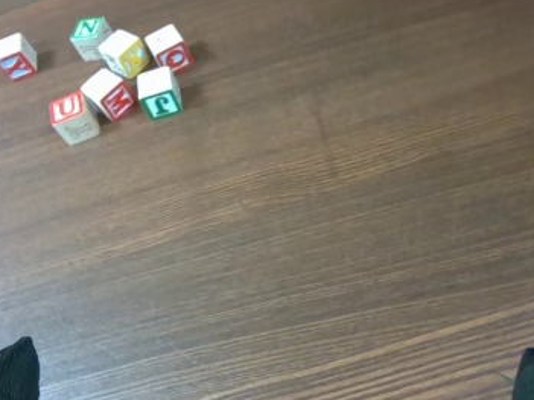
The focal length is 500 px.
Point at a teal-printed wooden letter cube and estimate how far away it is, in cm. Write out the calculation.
Location: (162, 101)
Edge pixels: (152, 70), (166, 116)
Size in pixels = √((166 - 152)² + (116 - 70)²) = 48 px
Real size ≈ 4.2 cm
Depth = focal length × real size / size in pixels = 500 × 4.2 / 48 = 43.8 cm
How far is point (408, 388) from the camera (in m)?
0.284
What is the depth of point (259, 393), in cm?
29.9
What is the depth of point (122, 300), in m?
0.352
